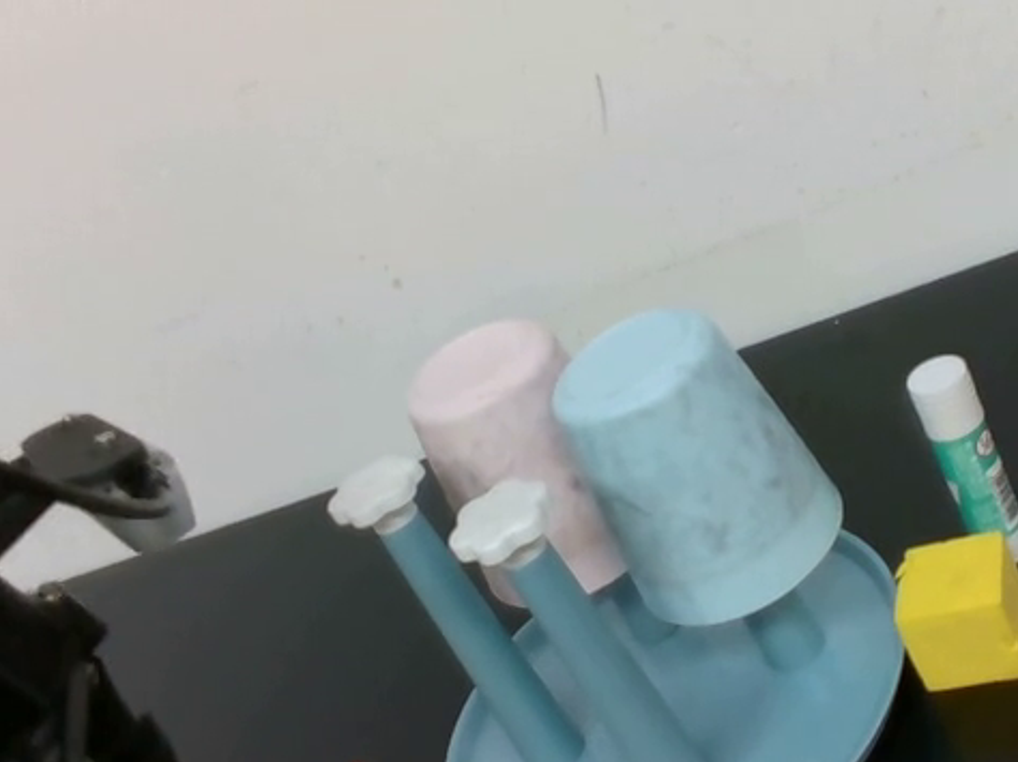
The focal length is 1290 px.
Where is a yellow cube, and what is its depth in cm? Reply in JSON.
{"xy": [963, 591], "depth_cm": 36.0}
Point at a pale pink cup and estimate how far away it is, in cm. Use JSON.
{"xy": [484, 423], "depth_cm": 36.5}
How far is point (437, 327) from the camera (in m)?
0.57
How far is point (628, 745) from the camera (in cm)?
36.3
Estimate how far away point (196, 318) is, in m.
0.58
